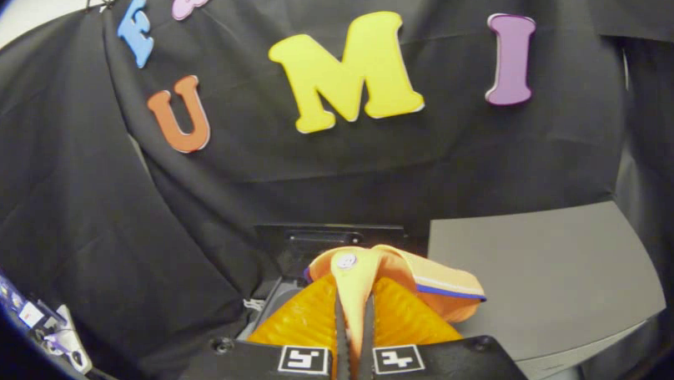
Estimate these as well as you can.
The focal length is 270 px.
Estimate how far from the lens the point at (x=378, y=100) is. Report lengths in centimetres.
Looks like 63.1 centimetres.
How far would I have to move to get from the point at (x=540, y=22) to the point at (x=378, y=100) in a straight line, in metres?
Estimated: 0.516 metres.
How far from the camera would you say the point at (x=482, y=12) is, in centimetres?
Depth: 42.1 centimetres.
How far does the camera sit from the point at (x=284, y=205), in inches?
That's 37.1 inches.
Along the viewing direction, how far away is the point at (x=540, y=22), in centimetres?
37.8 centimetres from the camera.
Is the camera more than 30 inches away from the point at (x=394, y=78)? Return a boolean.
false
